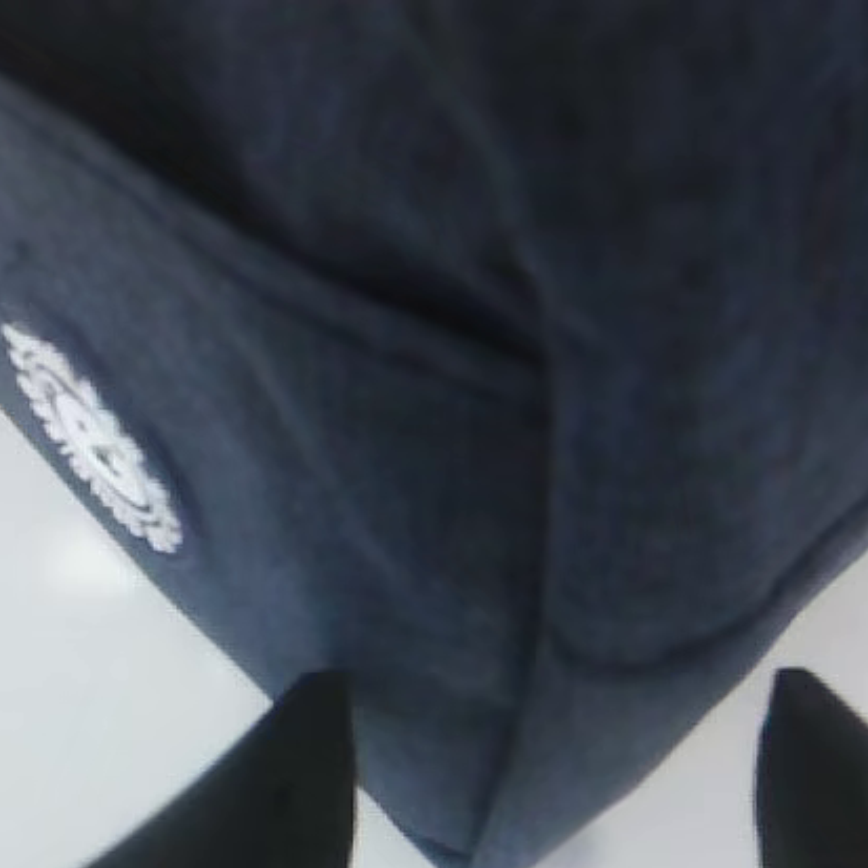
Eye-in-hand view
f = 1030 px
- How far should the hand move laterally to line up with the white logo at (108, 478), in m? Number only. Use signs: + is right.
= -0.059
- Along the gripper's axis, how far is the white logo at (108, 478) ahead of the jaws, in m? Number only.
= 0.026
- State the up/down offset of the white logo at (108, 478) from the gripper's pointing line in the end effector's frame. (in m) Number only. Positive means up.
= 0.026
